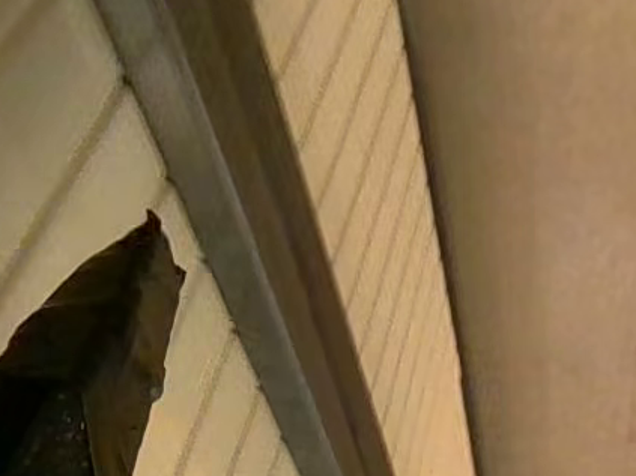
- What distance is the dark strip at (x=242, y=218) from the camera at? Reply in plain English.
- 18 centimeters or so.
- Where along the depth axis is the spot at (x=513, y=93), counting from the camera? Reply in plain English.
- Maybe 47 centimeters.
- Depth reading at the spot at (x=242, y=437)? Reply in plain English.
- Somewhere near 22 centimeters.
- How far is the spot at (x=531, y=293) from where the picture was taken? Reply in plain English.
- It's roughly 58 centimeters from the lens.
